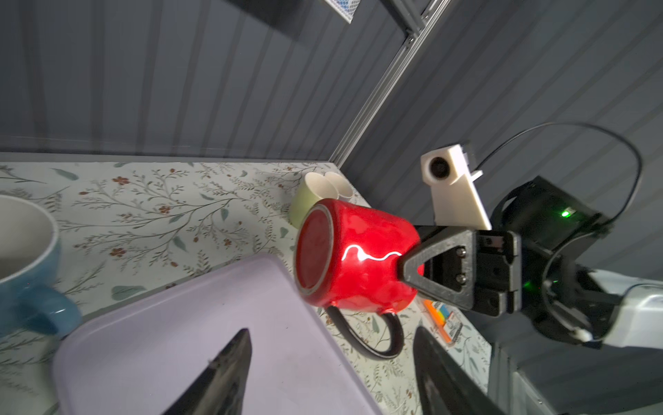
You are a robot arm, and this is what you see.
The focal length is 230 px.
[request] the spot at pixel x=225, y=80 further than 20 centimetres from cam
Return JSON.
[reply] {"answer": true}
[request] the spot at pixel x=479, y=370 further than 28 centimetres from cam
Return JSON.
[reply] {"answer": true}
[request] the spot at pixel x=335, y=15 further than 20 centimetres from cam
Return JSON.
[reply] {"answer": true}
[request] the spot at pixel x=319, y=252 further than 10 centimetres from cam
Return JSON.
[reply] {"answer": true}
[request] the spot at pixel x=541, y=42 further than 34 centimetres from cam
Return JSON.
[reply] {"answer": true}
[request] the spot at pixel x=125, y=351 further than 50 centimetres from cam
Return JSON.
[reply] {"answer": false}
